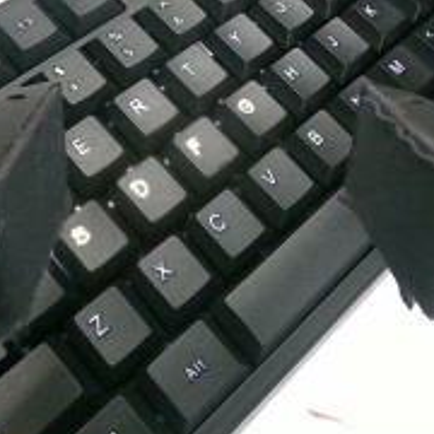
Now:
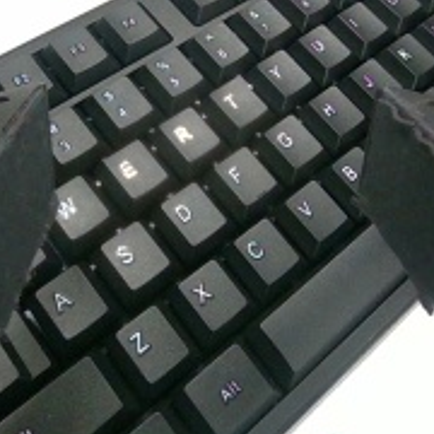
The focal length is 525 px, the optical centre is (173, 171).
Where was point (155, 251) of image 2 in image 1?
[113, 230]
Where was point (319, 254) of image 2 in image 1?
[285, 223]
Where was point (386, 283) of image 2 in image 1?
[356, 249]
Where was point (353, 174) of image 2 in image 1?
[319, 138]
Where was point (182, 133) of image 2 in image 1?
[137, 106]
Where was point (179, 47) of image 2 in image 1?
[133, 16]
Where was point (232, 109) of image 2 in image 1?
[190, 78]
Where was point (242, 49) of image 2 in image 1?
[199, 14]
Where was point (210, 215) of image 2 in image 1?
[170, 189]
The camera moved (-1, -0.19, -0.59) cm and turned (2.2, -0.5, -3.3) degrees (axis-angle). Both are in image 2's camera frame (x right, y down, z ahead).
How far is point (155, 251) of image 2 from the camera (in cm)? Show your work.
Match in image 1: (113, 230)
Lens distortion: small
Without the rotation = (113, 230) rotated by (-2.2, 0.5, 3.3) degrees = (113, 247)
Parallax in x = 113 − 155 = -42 px
Pixels from centre = 113 − 173 = -60 px
Depth = (focal length × move right − pixels from centre × move ahead) / parallax = (525 × (-1) − (-60) × (-0.59)) / (-42) = (-525 − 35.4) / (-42) = -560.4 / (-42) = 13.3 cm
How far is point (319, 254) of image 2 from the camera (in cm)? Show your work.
Match in image 1: (285, 223)
Lens distortion: small
Without the rotation = (285, 223) rotated by (-2.2, 0.5, 3.3) degrees = (287, 250)
Parallax in x = 287 − 319 = -32 px
Pixels from centre = 287 − 173 = 114 px
Depth = (focal length × move right − pixels from centre × move ahead) / parallax = (525 × (-1) − 114 × (-0.59)) / (-32) = (-525 − (-67.26)) / (-32) = -457.74 / (-32) = 14.3 cm
